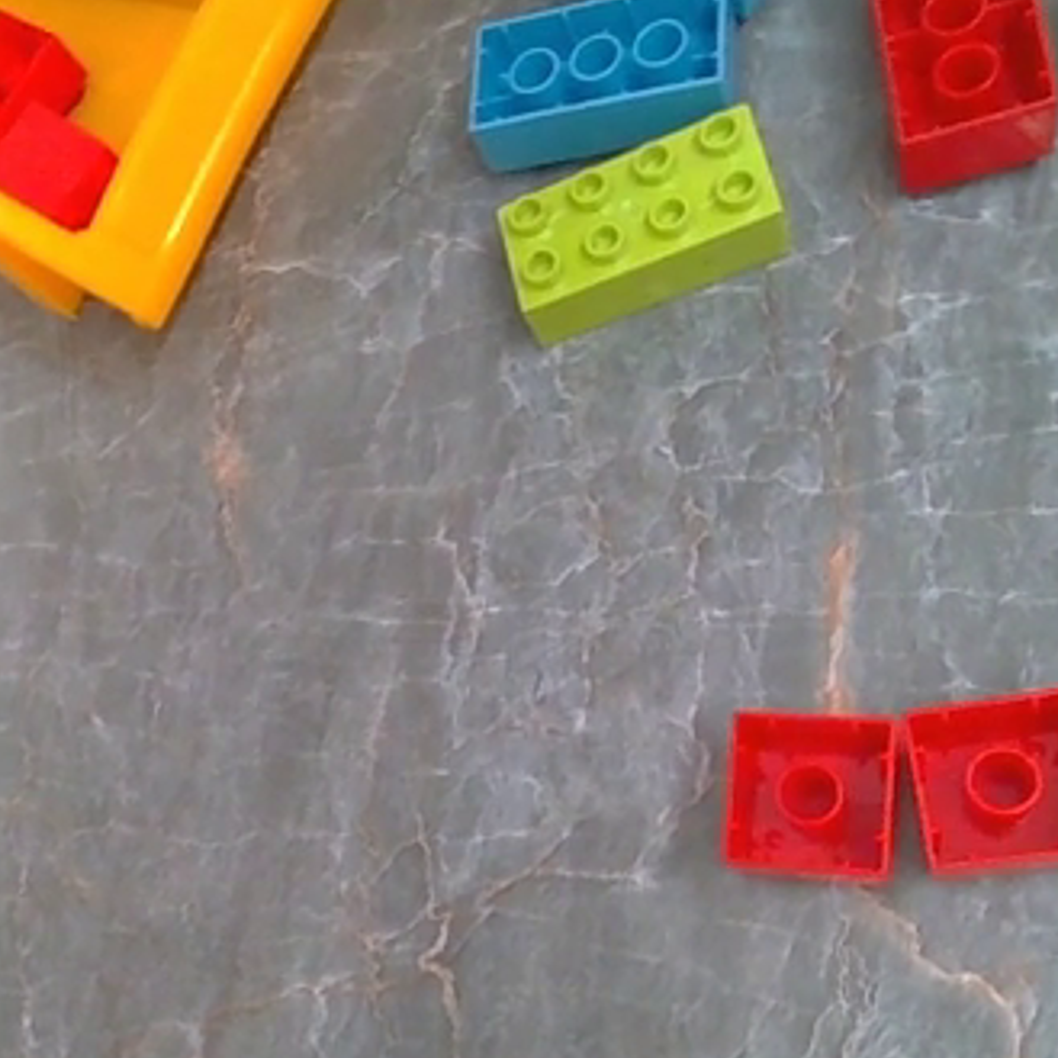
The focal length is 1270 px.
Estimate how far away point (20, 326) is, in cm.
40.6
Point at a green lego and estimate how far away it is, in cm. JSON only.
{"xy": [676, 217], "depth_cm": 29.9}
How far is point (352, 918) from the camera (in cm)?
31.1
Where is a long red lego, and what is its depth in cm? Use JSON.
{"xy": [969, 72], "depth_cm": 27.9}
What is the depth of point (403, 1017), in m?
0.300
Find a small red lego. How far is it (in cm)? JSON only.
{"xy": [1004, 766], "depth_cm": 24.2}
